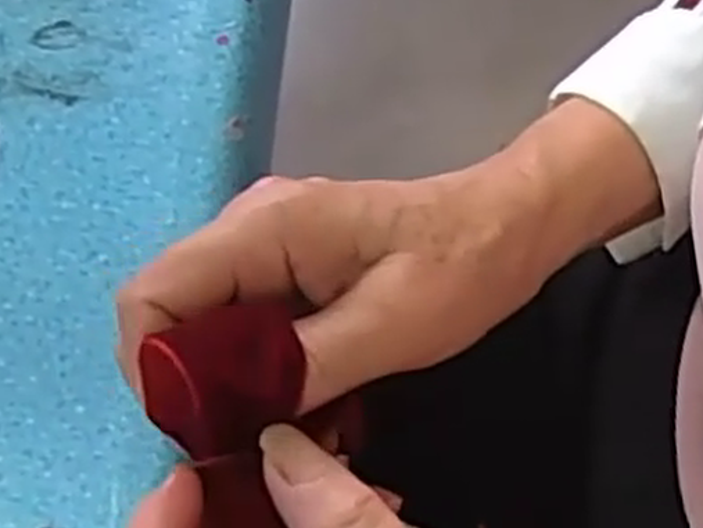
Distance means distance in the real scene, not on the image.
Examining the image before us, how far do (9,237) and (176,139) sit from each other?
7.4cm

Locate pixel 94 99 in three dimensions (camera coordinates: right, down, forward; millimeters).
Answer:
(-102, -66, 432)

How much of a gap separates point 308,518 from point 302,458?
1.7 cm

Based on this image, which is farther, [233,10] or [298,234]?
[233,10]

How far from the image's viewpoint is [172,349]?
26.7 cm

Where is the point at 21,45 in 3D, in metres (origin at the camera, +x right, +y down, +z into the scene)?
(-0.135, -0.090, 0.443)

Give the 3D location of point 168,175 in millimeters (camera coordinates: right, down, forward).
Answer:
(-71, -34, 420)

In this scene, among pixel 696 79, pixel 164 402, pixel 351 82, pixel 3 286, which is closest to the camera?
pixel 164 402

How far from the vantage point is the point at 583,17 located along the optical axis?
125.9 cm

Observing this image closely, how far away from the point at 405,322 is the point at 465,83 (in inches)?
38.69

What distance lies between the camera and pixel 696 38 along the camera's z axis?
1.147 feet

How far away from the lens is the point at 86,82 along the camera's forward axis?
0.435 metres

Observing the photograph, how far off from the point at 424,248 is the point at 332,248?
2.5cm

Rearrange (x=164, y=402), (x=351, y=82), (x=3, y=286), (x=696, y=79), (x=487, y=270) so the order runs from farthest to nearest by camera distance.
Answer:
(x=351, y=82) → (x=3, y=286) → (x=696, y=79) → (x=487, y=270) → (x=164, y=402)

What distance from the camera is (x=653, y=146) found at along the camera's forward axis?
34.2 centimetres

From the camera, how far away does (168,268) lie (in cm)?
28.9

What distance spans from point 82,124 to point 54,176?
0.96 inches

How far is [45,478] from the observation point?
0.378m

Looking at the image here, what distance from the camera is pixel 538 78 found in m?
1.240

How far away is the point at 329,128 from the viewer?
1.258m

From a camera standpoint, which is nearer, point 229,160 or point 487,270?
point 487,270

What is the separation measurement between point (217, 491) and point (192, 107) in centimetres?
19.3
